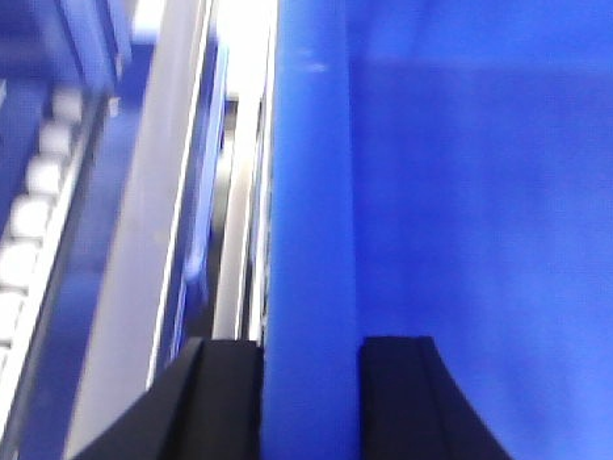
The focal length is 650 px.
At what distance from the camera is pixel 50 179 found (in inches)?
18.93

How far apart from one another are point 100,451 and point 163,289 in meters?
0.283

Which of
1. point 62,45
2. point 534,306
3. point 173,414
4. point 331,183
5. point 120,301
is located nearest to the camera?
point 173,414

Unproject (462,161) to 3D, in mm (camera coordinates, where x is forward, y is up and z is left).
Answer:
(302, 32, -73)

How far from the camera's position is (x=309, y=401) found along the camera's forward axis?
0.092 meters

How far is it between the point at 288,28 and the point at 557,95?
20.4 centimetres

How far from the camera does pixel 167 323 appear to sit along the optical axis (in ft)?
1.153

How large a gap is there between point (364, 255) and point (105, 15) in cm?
31.3

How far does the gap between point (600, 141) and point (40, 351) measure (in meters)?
0.333

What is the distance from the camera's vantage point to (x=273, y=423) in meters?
0.091

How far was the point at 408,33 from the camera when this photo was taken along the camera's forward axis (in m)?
0.305

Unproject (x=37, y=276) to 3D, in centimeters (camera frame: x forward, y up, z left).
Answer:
(43.2, -3.1, 17.8)

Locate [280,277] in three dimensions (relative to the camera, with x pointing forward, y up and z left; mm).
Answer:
(107, -8, 4)

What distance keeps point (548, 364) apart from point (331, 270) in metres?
0.183

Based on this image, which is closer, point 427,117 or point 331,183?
point 331,183

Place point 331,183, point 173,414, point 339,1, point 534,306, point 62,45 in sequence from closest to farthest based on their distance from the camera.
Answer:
point 173,414 → point 331,183 → point 339,1 → point 534,306 → point 62,45

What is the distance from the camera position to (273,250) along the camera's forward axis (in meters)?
0.112

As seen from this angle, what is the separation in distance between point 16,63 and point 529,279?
39.5cm

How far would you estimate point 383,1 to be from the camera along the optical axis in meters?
0.294

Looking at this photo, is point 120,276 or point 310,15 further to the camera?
point 120,276

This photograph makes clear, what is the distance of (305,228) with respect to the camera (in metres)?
0.112

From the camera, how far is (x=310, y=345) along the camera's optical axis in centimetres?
9.8
